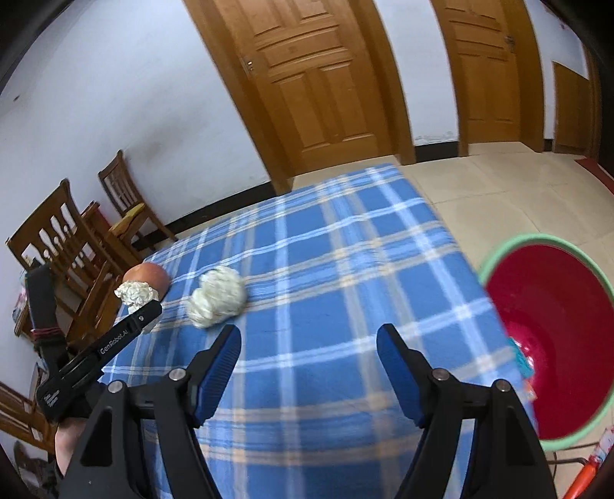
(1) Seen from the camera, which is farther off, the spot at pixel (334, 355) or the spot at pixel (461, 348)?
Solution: The spot at pixel (334, 355) is more distant.
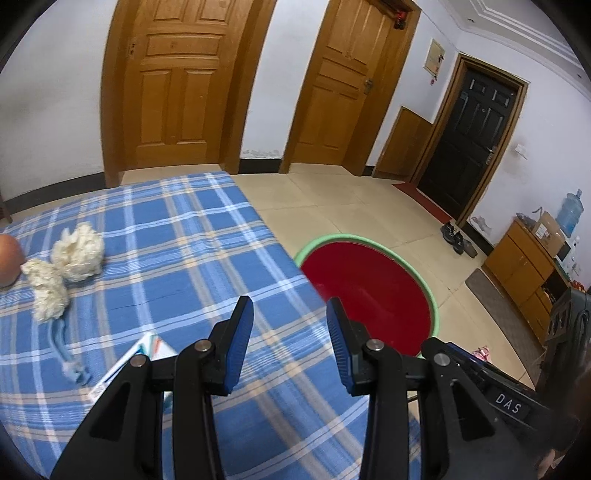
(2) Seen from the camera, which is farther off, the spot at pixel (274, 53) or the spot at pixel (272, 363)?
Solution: The spot at pixel (274, 53) is more distant.
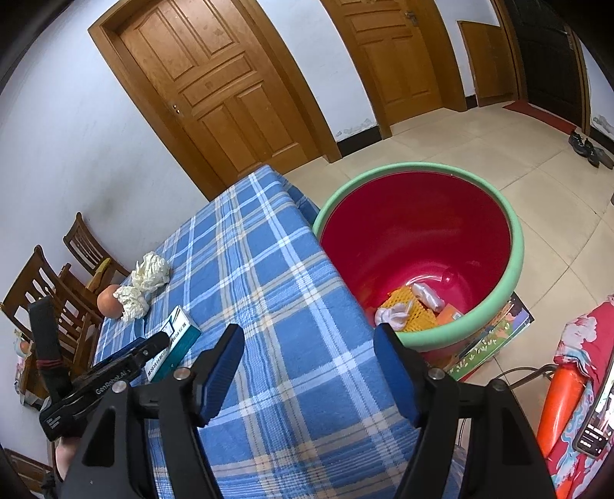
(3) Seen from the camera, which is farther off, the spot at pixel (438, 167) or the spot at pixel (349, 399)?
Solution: The spot at pixel (438, 167) is more distant.
